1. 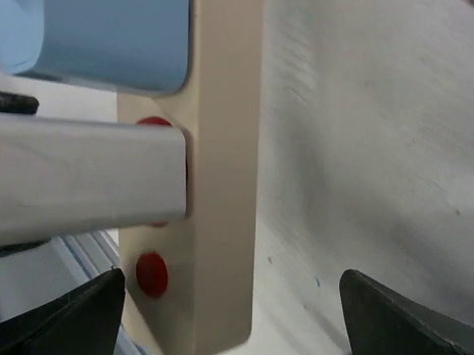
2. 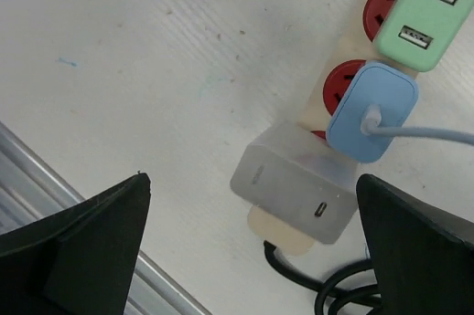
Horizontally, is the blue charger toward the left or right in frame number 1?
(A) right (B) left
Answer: B
